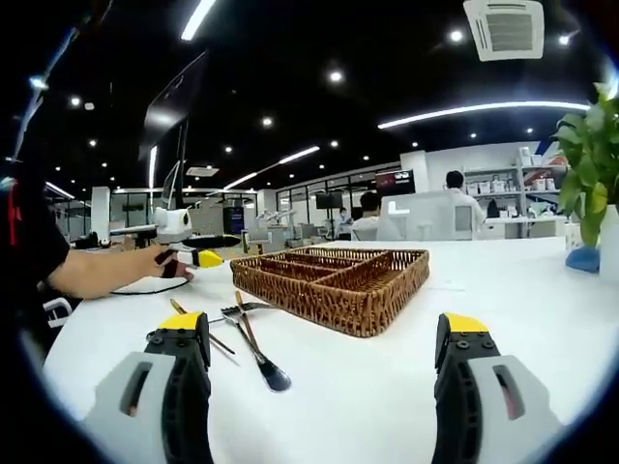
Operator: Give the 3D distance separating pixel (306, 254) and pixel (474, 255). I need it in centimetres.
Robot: 48.8 centimetres
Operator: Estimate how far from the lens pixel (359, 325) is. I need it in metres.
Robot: 0.196 metres
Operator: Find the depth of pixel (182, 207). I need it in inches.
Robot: 30.8 inches
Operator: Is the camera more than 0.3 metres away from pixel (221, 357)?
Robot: no
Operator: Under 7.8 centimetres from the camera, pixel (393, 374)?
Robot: no
